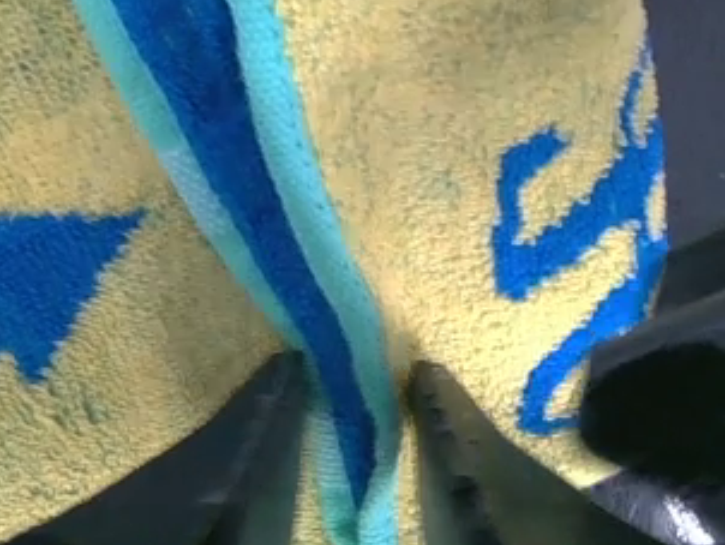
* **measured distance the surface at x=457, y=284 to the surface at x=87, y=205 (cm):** 5.3
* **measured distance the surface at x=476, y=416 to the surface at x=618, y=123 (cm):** 5.0
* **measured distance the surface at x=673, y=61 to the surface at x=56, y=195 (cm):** 10.7
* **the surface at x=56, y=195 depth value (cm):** 12.1
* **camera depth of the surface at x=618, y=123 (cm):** 13.6
